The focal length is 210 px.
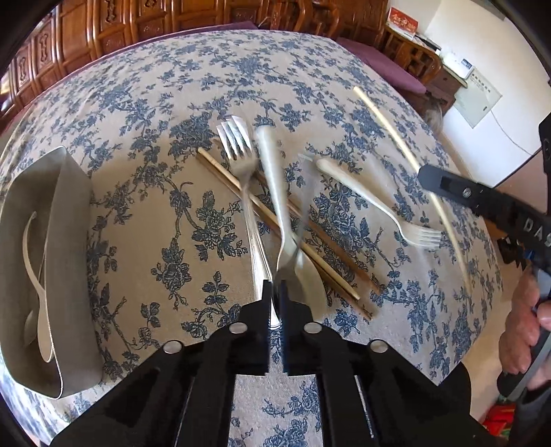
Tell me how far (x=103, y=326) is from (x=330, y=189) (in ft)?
0.769

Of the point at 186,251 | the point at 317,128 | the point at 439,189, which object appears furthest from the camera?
the point at 317,128

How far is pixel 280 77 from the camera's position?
259 millimetres

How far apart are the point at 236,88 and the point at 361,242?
0.247 m

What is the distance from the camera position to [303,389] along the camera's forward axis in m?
0.125

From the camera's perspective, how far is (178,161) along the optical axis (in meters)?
0.178

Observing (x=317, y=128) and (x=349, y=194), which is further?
(x=317, y=128)

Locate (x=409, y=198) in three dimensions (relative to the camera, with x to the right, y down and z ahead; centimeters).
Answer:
(15.7, -4.1, 21.0)

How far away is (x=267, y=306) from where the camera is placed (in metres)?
0.098

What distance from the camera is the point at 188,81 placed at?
0.759 ft

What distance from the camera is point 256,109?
221 millimetres

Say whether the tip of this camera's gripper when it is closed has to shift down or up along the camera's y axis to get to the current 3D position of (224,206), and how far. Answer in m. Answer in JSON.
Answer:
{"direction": "up", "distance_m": 0.057}

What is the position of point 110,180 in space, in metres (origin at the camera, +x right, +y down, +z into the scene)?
(-0.164, -0.053, 0.159)

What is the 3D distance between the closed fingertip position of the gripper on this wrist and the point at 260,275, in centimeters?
2.2

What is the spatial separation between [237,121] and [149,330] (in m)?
0.217

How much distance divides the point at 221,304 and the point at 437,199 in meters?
0.286

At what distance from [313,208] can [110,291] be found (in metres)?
0.186

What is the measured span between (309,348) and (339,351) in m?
0.012

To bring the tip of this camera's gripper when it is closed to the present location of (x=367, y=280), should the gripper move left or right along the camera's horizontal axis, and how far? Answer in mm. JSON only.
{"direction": "right", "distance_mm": 78}

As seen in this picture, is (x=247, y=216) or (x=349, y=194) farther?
(x=349, y=194)

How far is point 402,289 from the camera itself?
0.547 ft

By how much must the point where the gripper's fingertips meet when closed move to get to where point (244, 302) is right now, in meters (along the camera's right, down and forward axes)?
(-0.022, 0.014, 0.013)

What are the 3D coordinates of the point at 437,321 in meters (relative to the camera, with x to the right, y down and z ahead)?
(0.171, 0.092, 0.160)

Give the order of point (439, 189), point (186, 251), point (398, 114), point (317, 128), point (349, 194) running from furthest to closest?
point (398, 114) → point (317, 128) → point (349, 194) → point (186, 251) → point (439, 189)

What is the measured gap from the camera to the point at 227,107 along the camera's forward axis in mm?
216

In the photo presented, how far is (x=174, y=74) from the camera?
0.238 metres

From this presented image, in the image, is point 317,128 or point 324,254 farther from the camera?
point 317,128
